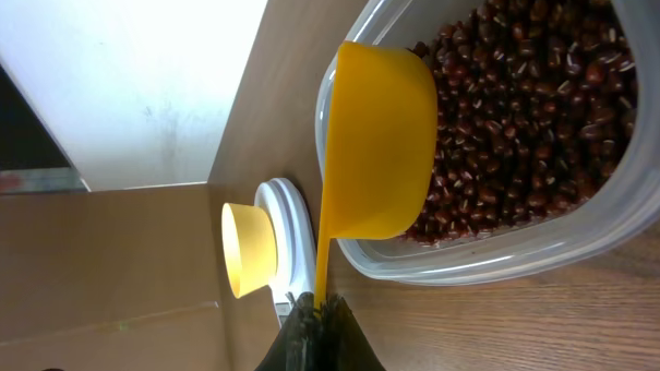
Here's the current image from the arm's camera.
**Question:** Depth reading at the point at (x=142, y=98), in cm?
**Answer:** 69.2 cm.

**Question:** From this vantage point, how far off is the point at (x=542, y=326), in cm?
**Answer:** 17.4 cm.

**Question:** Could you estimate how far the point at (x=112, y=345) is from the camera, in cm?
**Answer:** 101.6 cm.

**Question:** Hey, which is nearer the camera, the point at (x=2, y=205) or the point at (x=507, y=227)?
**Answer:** The point at (x=507, y=227).

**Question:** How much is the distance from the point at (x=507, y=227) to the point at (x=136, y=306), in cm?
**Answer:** 118.1 cm.

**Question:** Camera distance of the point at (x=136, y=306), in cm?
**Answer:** 106.5 cm.

